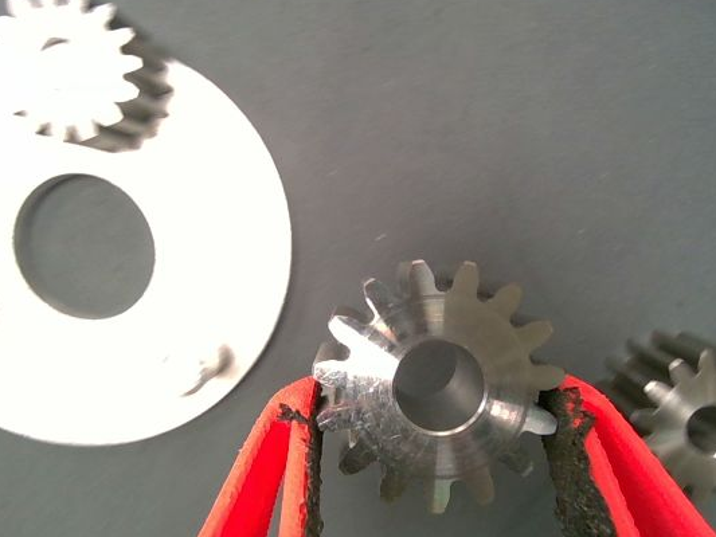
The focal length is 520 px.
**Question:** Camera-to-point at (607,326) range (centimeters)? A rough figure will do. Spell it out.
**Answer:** eighteen centimetres

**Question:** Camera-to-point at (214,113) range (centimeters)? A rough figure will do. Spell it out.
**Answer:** seventeen centimetres

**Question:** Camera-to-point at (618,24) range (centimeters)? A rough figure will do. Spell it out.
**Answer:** seventeen centimetres

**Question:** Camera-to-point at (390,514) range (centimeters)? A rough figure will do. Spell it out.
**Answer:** nineteen centimetres

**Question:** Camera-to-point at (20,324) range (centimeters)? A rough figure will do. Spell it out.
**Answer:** eighteen centimetres

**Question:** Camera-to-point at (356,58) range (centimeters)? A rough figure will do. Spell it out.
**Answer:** eighteen centimetres

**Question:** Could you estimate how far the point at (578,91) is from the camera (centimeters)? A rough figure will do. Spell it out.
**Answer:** seventeen centimetres

